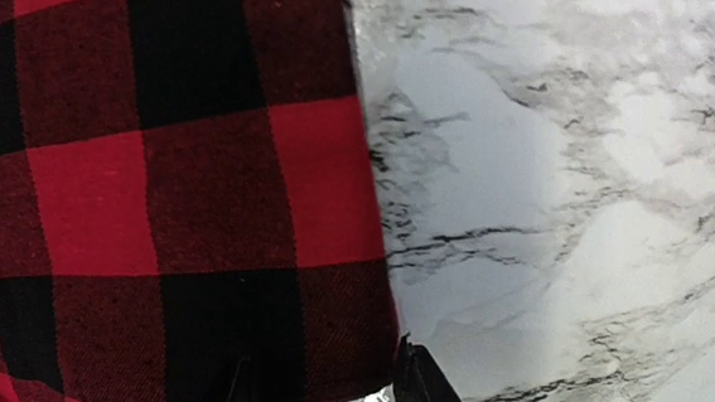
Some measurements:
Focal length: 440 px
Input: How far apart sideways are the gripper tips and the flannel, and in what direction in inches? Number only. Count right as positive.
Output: -1.7
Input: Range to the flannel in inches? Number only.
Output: 4.2
